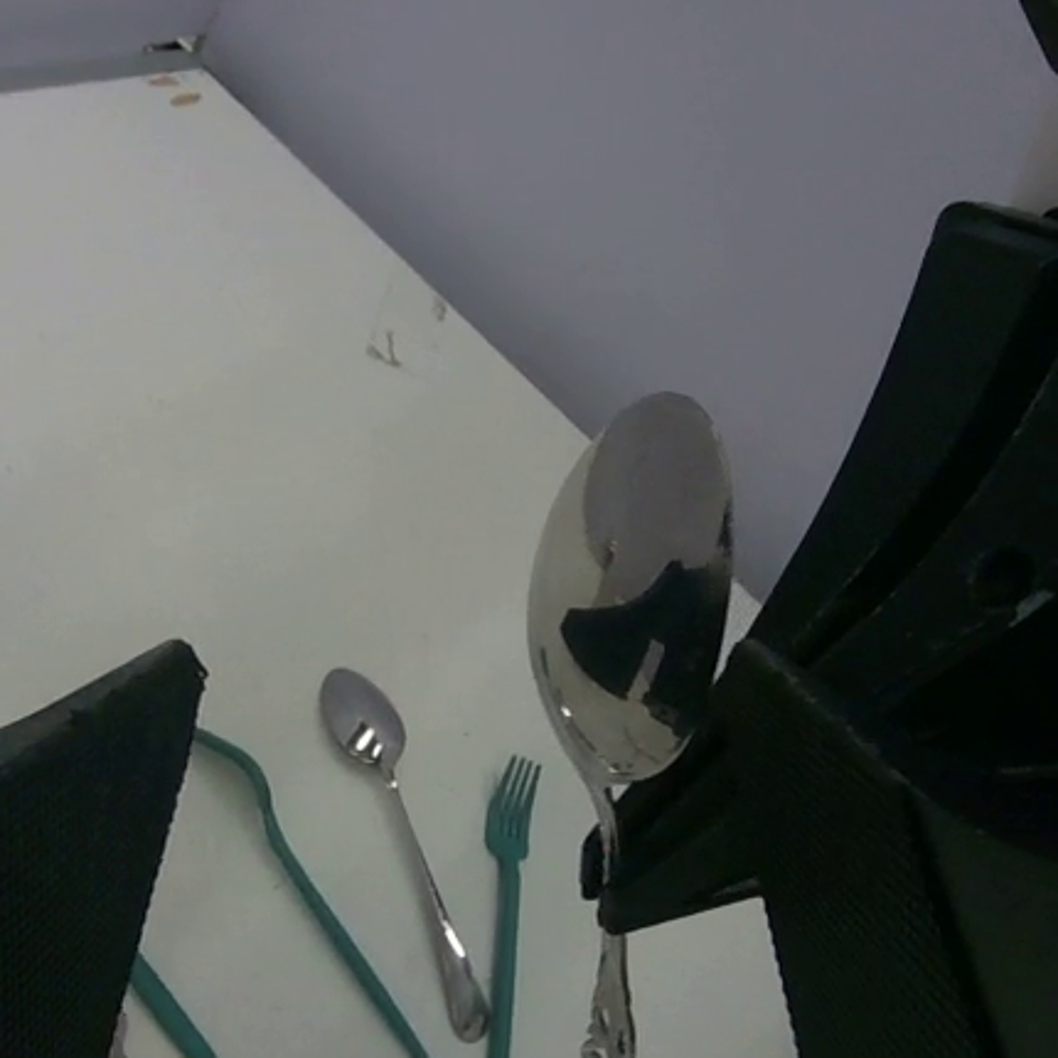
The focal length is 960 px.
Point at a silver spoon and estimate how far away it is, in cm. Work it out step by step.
Pixel: (365, 722)
Edges: (341, 669), (487, 1019)
Size in the image = √((487 − 341)² + (1019 − 669)²) = 379 px
Real size ≈ 16.4 cm
Depth = focal length × real size ÷ size in the image = 960 × 16.4 ÷ 379 = 41.5 cm
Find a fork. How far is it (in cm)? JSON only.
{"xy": [505, 837], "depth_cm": 44.9}
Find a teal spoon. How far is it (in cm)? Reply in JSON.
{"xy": [397, 1017], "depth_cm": 37.2}
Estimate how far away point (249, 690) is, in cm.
42.3
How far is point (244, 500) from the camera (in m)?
0.48
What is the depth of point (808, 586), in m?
0.15
